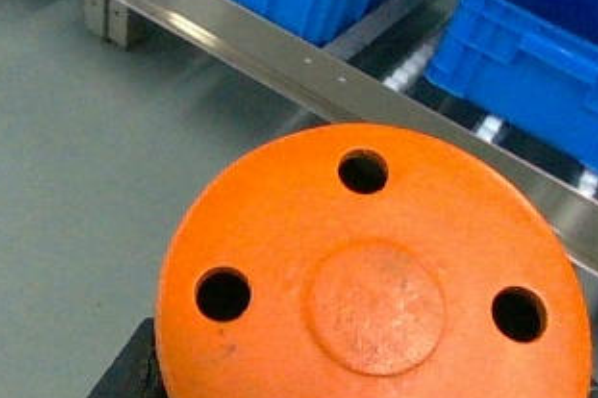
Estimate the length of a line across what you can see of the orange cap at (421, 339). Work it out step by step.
True span ≈ 4.1 cm
Endpoints: (158, 339), (587, 339)
Apparent span = 587 − 158 = 429 px
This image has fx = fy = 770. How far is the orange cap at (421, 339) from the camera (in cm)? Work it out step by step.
Depth = focal length × true span ÷ apparent span = 770 × 4.1 ÷ 429 = 7.4 cm
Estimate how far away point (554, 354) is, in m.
0.072
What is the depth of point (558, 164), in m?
1.148
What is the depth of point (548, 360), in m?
0.072
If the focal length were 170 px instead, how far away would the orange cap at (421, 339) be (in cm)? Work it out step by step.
Depth = focal length × true span ÷ apparent span = 170 × 4.1 ÷ 429 = 1.6 cm
